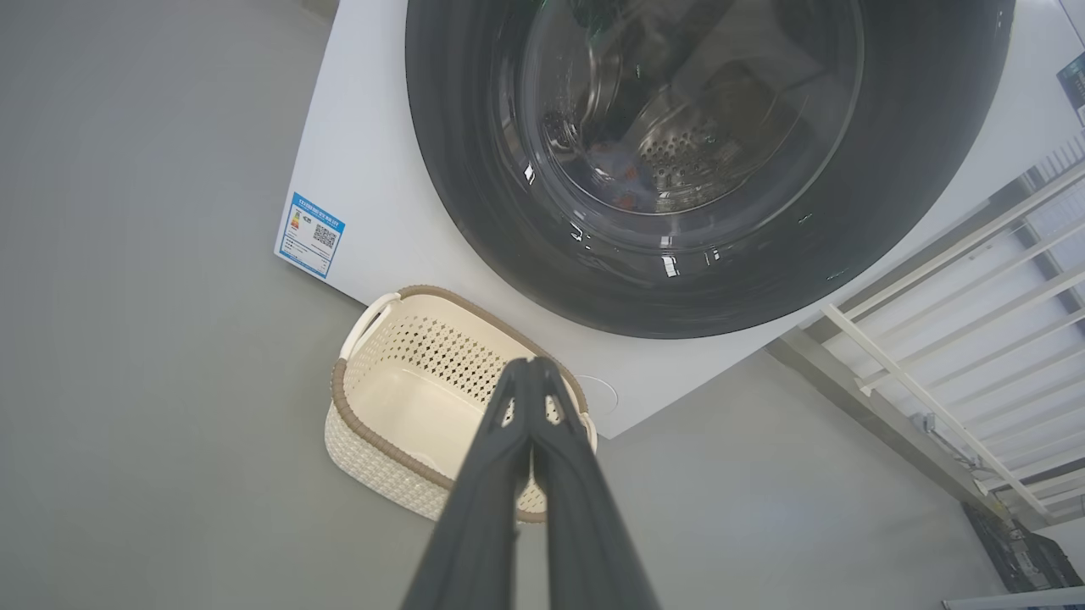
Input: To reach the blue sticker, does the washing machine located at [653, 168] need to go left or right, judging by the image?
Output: Left
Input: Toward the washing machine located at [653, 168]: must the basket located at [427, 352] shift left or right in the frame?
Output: Right
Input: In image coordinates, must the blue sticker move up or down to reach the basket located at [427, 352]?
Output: Down
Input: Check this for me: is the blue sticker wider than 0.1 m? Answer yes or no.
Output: No
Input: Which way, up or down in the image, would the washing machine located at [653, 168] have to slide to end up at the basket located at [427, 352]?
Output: Down
